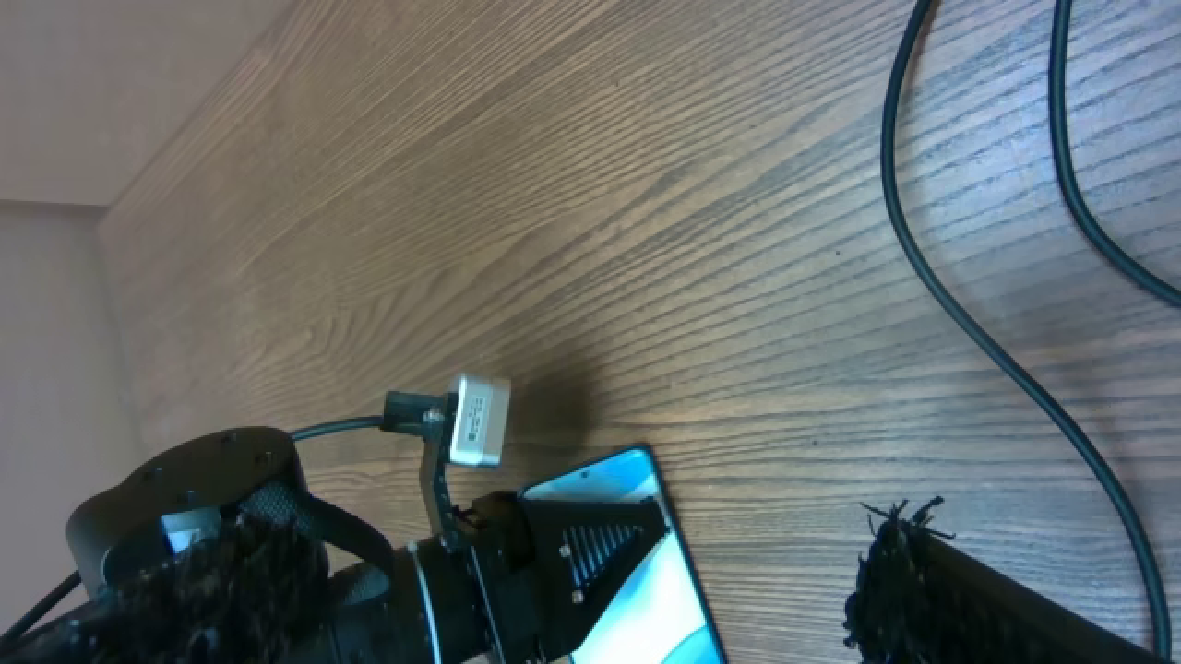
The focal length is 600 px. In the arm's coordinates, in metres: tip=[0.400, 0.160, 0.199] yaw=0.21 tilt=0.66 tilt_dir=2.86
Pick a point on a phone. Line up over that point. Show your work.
Phone: pixel (654, 628)
Going straight down, the gripper lands at: (852, 358)
Gap right in the image ~ -0.085 m
Gap up in the image ~ -0.152 m
Image right, in the arm's axes = (cos(yaw), sin(yaw)) = (cos(0.21), sin(0.21)) = (0.978, 0.208)
Image up, in the arm's axes = (-sin(yaw), cos(yaw)) = (-0.208, 0.978)
Move = gap right * image right + gap up * image up = -0.085 * (0.978, 0.208) + (-0.152) * (-0.208, 0.978) = (-0.052, -0.166) m
Goal = tip + move = (0.400, 0.160) + (-0.052, -0.166) = (0.348, -0.006) m
Distance to move = sqrt((-0.052)**2 + (-0.166)**2) = 0.174 m
Lined up to begin with (within 0.02 m)? 0.174 >= 0.02, so no
